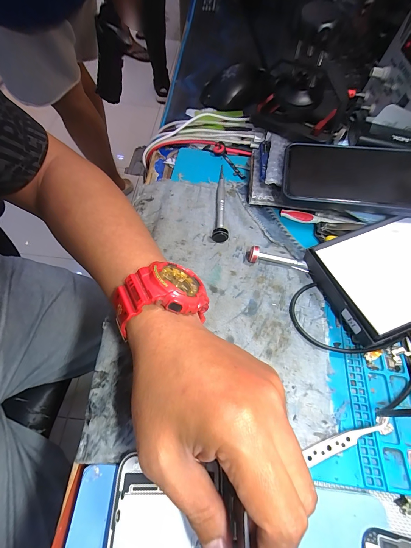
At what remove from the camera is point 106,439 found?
0.191 meters

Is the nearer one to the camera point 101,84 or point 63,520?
point 63,520

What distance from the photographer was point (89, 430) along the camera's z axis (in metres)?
0.195

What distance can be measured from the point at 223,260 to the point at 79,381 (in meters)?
0.884

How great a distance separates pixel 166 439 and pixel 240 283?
6.42 inches

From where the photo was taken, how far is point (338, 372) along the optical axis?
0.227m

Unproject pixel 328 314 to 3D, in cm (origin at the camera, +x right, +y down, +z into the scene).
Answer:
(11.9, 3.9, 25.5)

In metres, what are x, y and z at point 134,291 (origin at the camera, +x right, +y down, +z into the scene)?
(-0.049, 0.012, 0.182)

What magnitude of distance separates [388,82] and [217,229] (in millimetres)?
325

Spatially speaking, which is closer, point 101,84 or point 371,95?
point 371,95

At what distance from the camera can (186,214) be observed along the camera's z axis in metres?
0.306

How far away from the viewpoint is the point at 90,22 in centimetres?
77.0

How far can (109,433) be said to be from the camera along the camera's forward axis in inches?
7.63

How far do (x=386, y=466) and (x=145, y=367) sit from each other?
0.192 metres

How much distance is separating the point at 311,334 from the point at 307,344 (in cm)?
1.1

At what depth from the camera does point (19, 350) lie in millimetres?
420

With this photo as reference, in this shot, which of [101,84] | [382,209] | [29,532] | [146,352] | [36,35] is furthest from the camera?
[101,84]

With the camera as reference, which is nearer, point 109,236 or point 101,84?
point 109,236

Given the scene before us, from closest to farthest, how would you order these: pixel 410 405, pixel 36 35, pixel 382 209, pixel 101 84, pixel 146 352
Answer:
pixel 146 352 → pixel 410 405 → pixel 382 209 → pixel 36 35 → pixel 101 84

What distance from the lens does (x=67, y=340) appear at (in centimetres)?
45.2

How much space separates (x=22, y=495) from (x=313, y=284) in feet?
1.655

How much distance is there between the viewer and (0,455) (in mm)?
408

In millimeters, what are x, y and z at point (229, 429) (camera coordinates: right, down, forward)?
(11, 70, 119)
